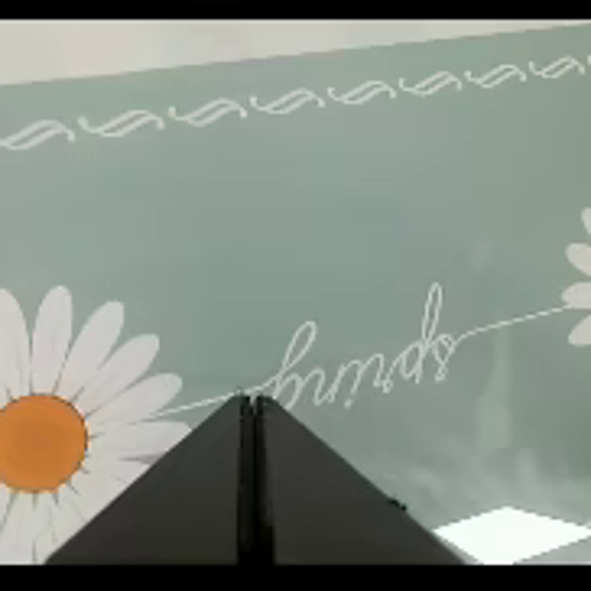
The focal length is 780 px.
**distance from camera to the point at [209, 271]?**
Around 12.5in.

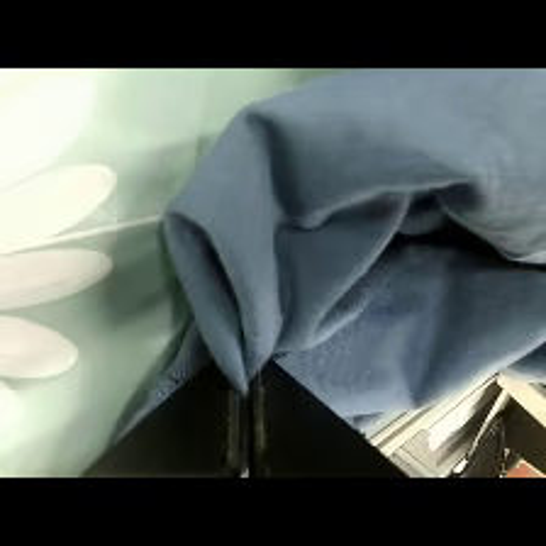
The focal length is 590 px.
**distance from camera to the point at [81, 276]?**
Around 5.5in.

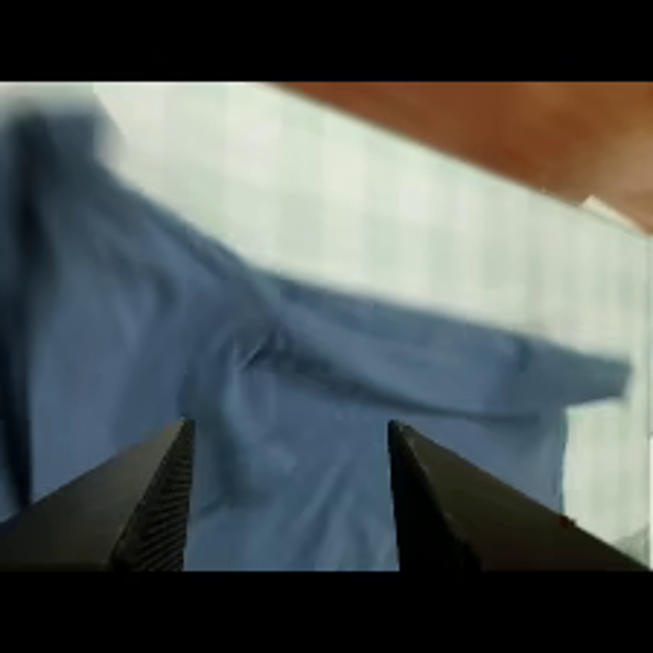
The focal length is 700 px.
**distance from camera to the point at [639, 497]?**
Around 31.7in.

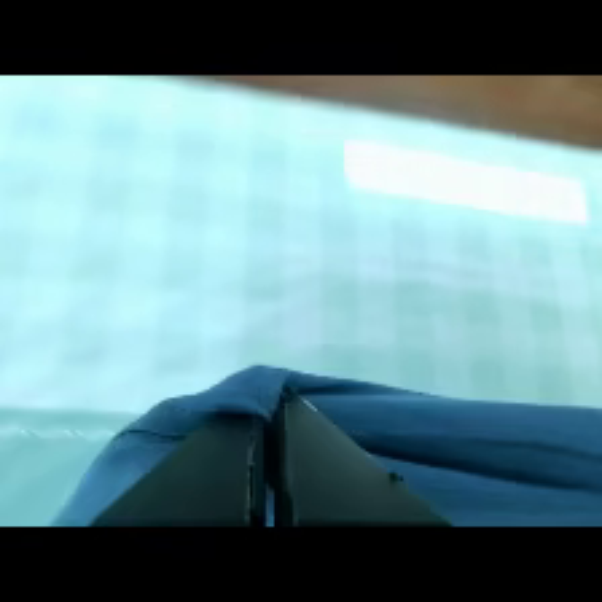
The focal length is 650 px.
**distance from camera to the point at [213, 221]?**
Around 24.1in.

